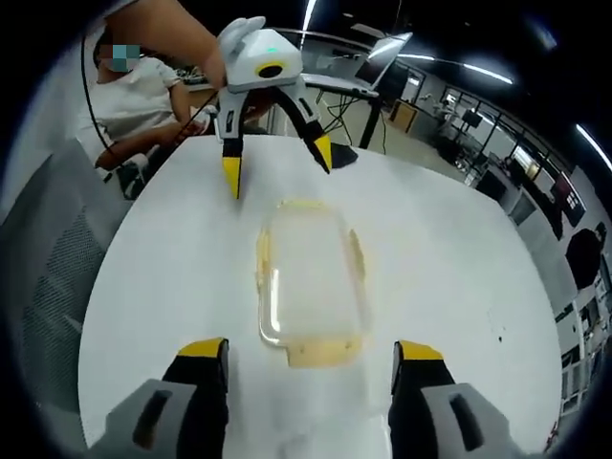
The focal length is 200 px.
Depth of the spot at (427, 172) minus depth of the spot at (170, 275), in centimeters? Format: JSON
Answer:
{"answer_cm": 30.6}
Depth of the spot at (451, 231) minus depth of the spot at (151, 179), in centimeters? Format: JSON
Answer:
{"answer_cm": 5.5}
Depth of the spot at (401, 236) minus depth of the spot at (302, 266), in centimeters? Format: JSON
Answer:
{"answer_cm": 6.4}
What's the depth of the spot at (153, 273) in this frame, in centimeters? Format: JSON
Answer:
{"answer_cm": 17.5}
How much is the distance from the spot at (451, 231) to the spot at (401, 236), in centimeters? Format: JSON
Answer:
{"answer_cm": 15.1}
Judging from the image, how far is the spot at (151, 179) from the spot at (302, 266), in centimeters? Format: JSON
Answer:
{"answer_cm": 31.5}
